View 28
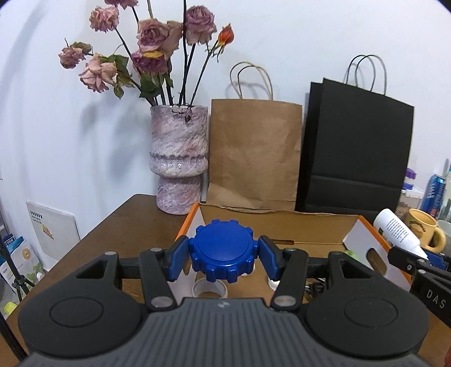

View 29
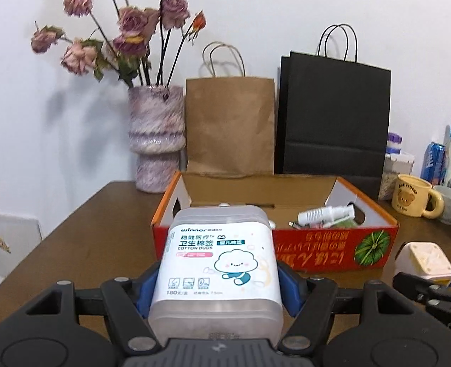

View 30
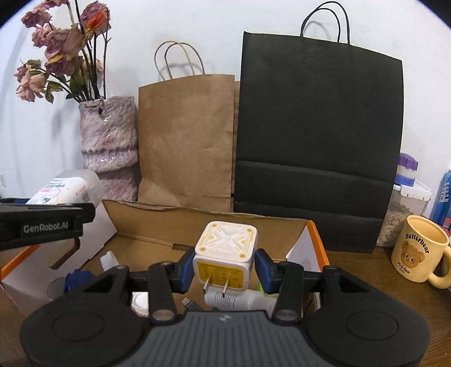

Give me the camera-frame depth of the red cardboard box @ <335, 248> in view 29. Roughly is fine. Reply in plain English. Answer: Its depth is about 31cm.
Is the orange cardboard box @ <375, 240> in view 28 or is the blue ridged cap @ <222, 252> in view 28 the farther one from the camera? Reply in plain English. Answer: The orange cardboard box is further.
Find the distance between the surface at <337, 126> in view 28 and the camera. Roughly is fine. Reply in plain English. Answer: Estimated at 36cm.
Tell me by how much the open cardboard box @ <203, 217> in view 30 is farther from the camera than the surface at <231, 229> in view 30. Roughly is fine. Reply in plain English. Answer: The open cardboard box @ <203, 217> in view 30 is 14cm farther back.
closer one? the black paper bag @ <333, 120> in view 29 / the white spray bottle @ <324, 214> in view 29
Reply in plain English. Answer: I'd say the white spray bottle.
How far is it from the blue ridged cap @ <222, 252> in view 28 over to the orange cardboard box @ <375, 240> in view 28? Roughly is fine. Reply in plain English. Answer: Roughly 31cm.
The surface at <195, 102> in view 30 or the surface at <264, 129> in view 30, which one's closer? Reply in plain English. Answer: Closer: the surface at <264, 129> in view 30
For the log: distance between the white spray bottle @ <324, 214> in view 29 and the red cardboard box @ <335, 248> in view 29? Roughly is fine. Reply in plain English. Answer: Straight line: 10cm.
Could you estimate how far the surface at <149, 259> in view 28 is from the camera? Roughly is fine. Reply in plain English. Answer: 9cm from the camera.
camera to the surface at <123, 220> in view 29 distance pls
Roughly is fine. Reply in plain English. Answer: 45cm from the camera.
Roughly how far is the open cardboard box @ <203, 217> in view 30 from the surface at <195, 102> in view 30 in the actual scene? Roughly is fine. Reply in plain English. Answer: Best guess: 20cm.
